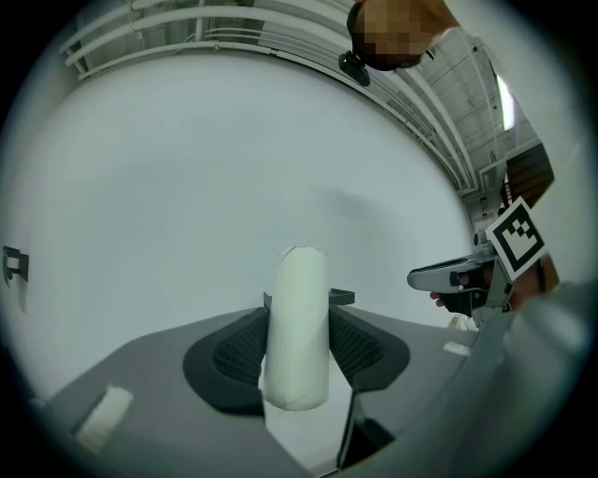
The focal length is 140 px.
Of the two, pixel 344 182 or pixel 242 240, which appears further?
pixel 344 182

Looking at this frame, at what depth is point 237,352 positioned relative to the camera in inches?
2.55

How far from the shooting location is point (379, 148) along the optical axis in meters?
0.622

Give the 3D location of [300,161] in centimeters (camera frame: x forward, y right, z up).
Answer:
(38.3, 0.4, 22.4)

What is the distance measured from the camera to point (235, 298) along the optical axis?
0.853 feet

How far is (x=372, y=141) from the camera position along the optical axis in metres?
0.615

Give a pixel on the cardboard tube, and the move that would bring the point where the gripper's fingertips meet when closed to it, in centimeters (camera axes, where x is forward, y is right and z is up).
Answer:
[297,327], offset (-1.8, -0.9, -1.1)

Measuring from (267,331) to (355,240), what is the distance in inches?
14.25

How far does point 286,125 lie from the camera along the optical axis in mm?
405

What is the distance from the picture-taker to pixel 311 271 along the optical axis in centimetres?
10.9

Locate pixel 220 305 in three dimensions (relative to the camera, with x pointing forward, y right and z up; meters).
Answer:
(0.247, -0.157, -0.136)

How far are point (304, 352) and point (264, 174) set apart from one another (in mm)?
360

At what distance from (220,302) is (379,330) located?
0.936 ft

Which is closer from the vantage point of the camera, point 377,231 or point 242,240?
point 242,240

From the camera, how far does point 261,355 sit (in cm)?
9.2

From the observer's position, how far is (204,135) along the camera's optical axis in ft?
0.959

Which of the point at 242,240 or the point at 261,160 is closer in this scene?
the point at 242,240

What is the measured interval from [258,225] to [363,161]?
513 mm
